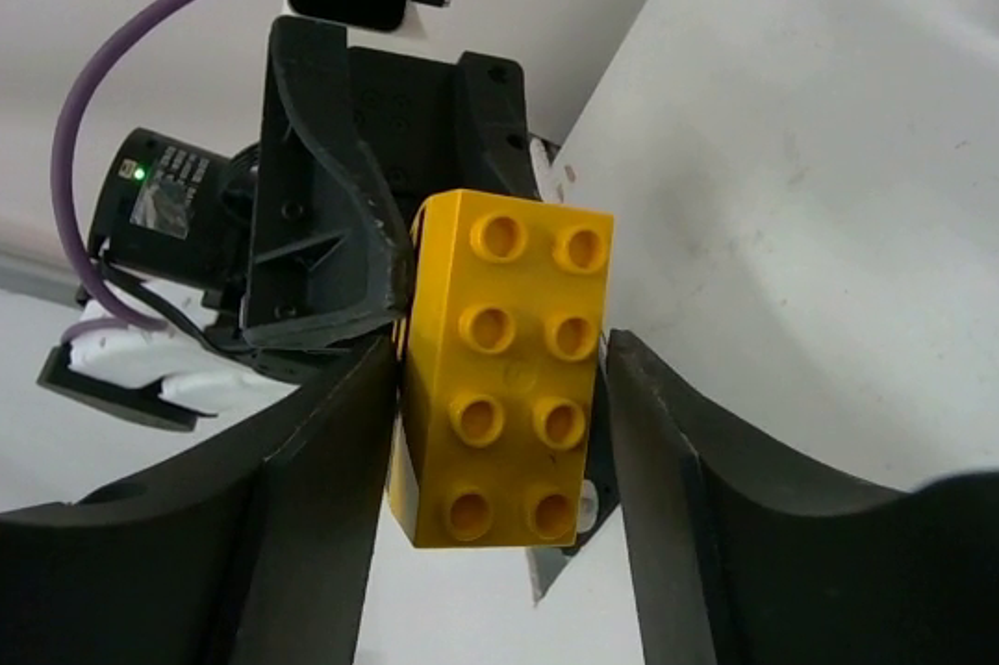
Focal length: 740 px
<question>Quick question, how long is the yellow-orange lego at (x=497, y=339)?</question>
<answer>Roughly 62 mm.</answer>
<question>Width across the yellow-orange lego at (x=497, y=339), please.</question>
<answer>Around 36 mm, I'd say.</answer>
